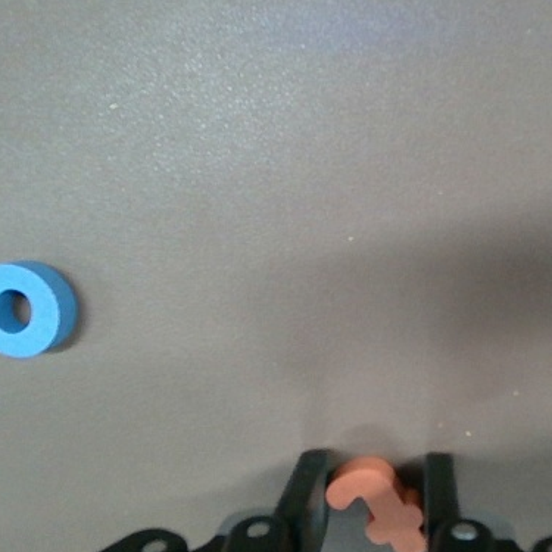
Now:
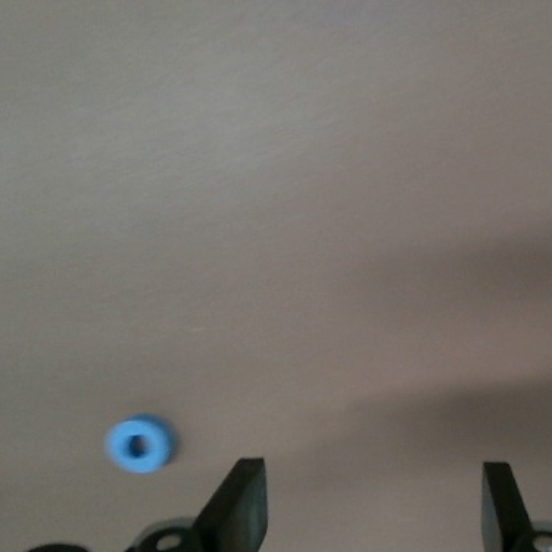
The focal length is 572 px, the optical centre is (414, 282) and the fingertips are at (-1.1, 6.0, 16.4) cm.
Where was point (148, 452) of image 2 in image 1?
[28, 324]
